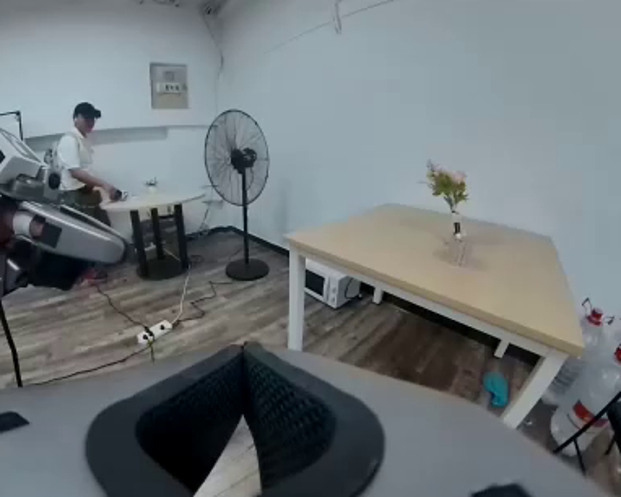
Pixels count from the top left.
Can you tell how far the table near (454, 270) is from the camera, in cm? 77.3 centimeters
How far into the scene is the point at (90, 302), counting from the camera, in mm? 1430 millimeters
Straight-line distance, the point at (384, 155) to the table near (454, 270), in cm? 110.4 centimeters
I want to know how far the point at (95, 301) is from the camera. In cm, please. 146.7 centimeters
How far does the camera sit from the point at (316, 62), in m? 1.688 meters
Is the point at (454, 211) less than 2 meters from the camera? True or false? true
